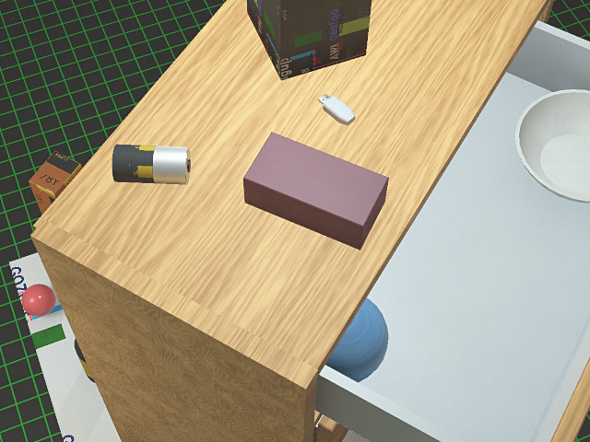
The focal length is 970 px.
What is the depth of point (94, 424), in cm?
110.7
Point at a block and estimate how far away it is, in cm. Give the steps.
Pixel: (315, 190)
Opposite edges: (253, 164), (377, 215)
Span in the image = √((377 − 253)² + (215 − 164)²) = 134 px
True span ≈ 8.9 cm
Distance = focal length × true span ÷ span in the image = 970 × 8.9 ÷ 134 = 64.4 cm
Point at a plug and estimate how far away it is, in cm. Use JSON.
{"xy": [336, 110], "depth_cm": 69.5}
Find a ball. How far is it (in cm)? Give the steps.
Pixel: (39, 300)
Opposite edges: (39, 284), (39, 316)
Span in the image = 316 − 284 = 32 px
True span ≈ 3.8 cm
Distance = focal length × true span ÷ span in the image = 970 × 3.8 ÷ 32 = 115.2 cm
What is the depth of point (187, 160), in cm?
65.9
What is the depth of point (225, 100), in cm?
71.0
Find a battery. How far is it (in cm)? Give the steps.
Pixel: (151, 164)
Opposite edges: (111, 163), (190, 165)
Span in the image = √((190 − 111)² + (165 − 163)²) = 79 px
True span ≈ 5.2 cm
Distance = focal length × true span ÷ span in the image = 970 × 5.2 ÷ 79 = 63.8 cm
